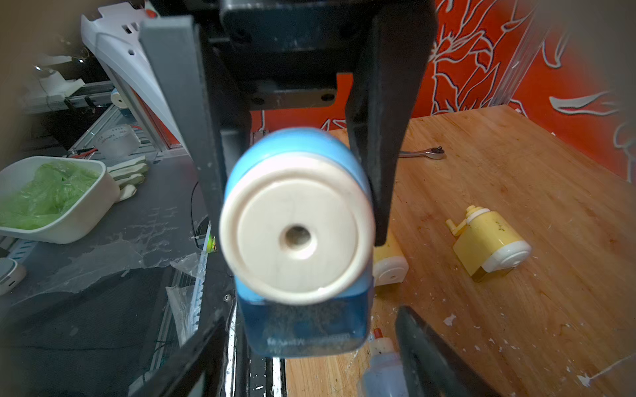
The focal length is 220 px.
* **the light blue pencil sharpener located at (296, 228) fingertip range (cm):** 5
